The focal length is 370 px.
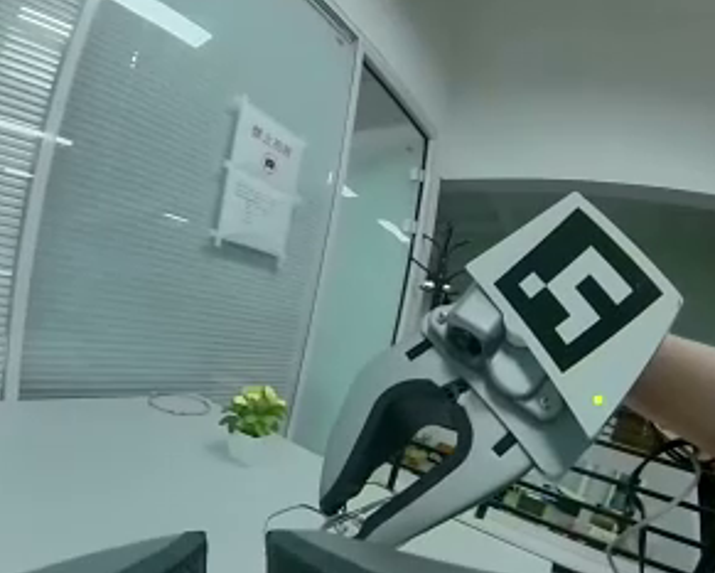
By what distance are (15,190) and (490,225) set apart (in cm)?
280.3

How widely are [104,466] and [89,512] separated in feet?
0.448

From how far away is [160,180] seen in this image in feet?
2.912

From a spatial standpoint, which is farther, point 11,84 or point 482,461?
point 11,84

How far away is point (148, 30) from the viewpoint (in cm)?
81.3

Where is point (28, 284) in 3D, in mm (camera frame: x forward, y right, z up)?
(590, -687, 34)

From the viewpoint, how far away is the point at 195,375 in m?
1.024

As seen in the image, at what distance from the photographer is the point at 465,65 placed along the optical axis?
8.610 ft

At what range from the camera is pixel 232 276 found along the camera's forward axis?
112.7 cm

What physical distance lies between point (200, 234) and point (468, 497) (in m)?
1.014

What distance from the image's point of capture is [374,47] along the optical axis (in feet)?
5.670

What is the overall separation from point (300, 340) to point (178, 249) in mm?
664

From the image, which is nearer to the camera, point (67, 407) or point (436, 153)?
point (67, 407)

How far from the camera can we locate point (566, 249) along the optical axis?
0.163 m

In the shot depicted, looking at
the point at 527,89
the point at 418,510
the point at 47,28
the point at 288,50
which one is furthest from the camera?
the point at 527,89

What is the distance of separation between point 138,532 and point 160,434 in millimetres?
345

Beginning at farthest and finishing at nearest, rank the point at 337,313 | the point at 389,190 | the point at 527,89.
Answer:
the point at 527,89 > the point at 389,190 > the point at 337,313

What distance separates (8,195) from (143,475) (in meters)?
0.660

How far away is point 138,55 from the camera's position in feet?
2.621

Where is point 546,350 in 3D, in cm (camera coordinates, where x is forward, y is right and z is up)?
(15.8, 8.1, -2.4)

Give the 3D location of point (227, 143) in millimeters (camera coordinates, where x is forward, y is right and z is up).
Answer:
(1067, -368, 445)

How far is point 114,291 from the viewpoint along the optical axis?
2.584 feet

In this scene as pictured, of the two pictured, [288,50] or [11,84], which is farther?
[288,50]
